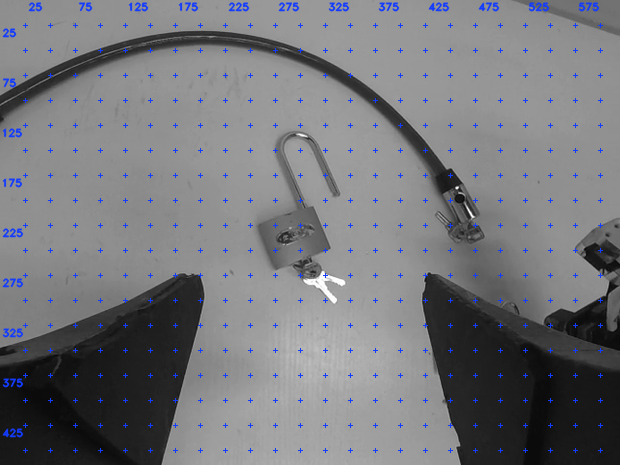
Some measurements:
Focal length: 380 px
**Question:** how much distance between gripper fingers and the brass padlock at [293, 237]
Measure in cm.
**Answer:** It measures 20.2 centimeters.

